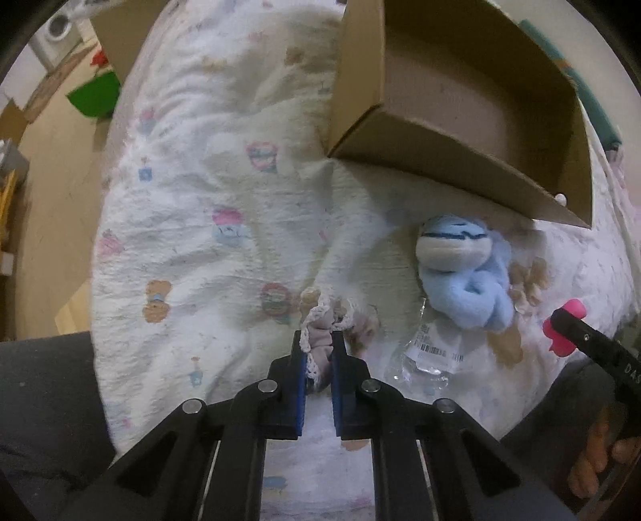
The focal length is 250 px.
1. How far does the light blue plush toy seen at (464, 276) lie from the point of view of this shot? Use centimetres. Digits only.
12
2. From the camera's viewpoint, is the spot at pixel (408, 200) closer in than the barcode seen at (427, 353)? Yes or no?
No
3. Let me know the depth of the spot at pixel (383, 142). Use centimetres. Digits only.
12
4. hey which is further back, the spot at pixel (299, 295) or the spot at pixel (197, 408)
spot at pixel (299, 295)
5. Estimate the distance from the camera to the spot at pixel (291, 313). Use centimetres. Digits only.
15
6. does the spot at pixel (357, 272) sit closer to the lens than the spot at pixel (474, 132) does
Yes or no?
Yes
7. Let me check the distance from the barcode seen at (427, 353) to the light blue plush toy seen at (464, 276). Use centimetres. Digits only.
6
